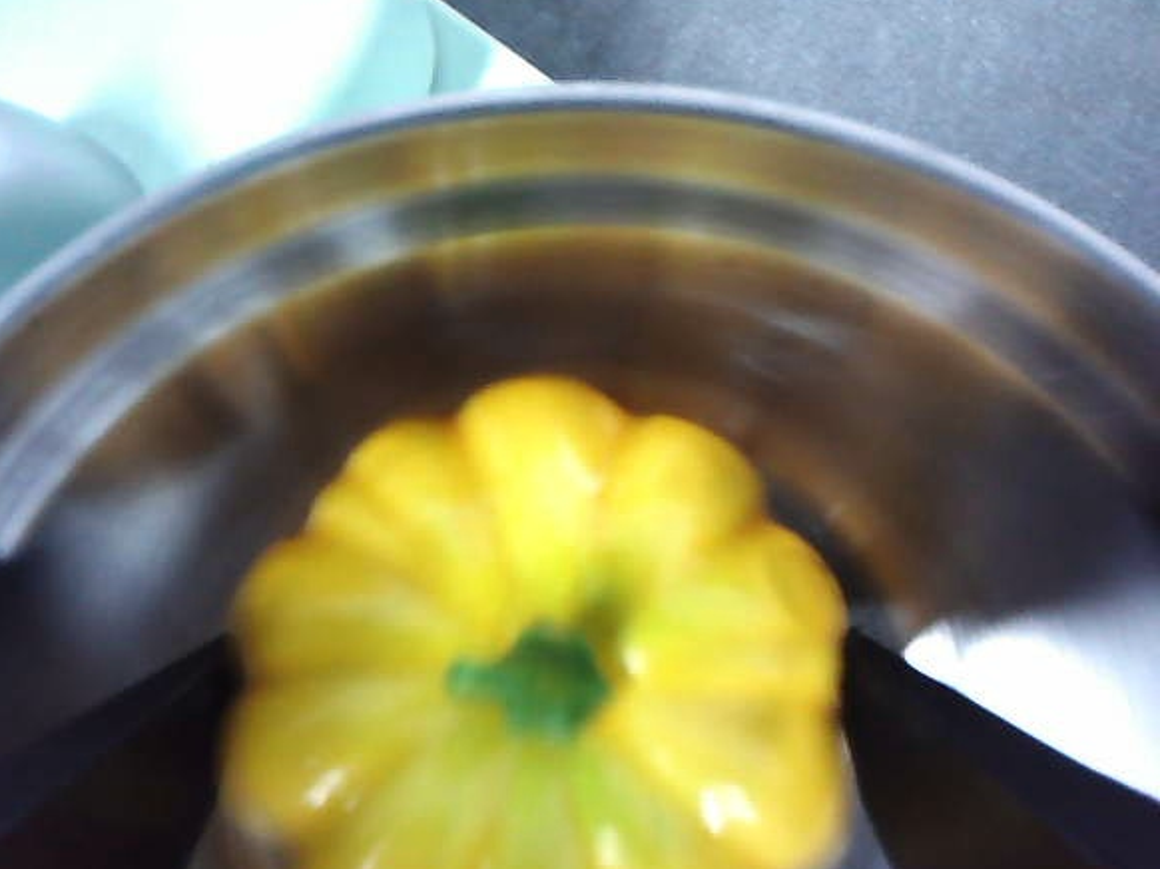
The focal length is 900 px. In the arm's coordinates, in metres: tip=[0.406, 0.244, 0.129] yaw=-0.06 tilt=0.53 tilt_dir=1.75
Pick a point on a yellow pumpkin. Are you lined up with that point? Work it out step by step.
Yellow pumpkin: at (543, 660)
Spot straight below the gripper: (545, 663)
Error right in the picture ≈ 0.004 m
Error up in the picture ≈ 0.003 m
Picture right, in the arm's axes = (cos(yaw), sin(yaw)) = (cos(-0.06), sin(-0.06)) = (0.998, -0.060)
Picture up, in the arm's axes = (-sin(yaw), cos(yaw)) = (0.060, 0.998)
Move = error right * picture right + error up * picture up = 0.004 * (0.998, -0.060) + 0.003 * (0.060, 0.998) = (0.004, 0.003) m
Target = tip + move = (0.406, 0.244) + (0.004, 0.003) = (0.410, 0.247) m
Distance to move = sqrt(0.004^2 + 0.003^2) = 0.005 m
Lined up (within 0.02 m)? 0.005 < 0.02, so yes
